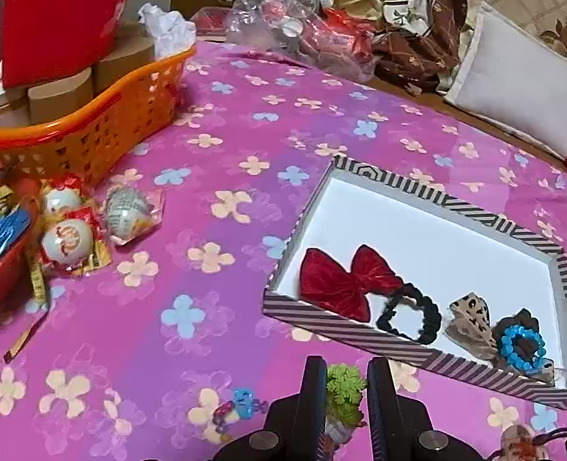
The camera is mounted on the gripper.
From the viewpoint of this photo, the point at [323, 178] is 16.4 inches away.
From the viewpoint of this photo, the point at [373, 147] is 21.8 inches away.
From the viewpoint of this photo, the point at [522, 238] is 16.3 inches away.
From the viewpoint of this photo, the point at [351, 282] is 12.8 inches away.
From the viewpoint of this photo, the point at [543, 1] is 29.2 inches away.
From the viewpoint of this photo, the point at [374, 34] is 34.8 inches away.
Seen from the camera, the point at [239, 390] lies at a depth of 10.4 inches.
The direct distance between the point at [522, 238] and the point at [323, 178] works out to 10.5 inches.
